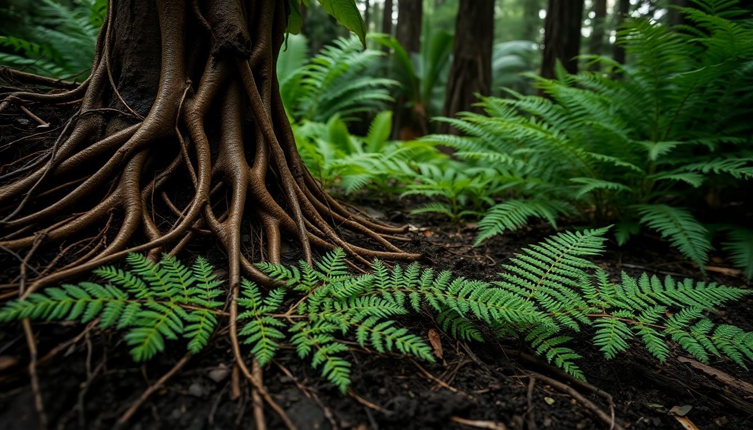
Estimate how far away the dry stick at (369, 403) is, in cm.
106.7
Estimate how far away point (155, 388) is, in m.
0.957
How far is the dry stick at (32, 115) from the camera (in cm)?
175.7
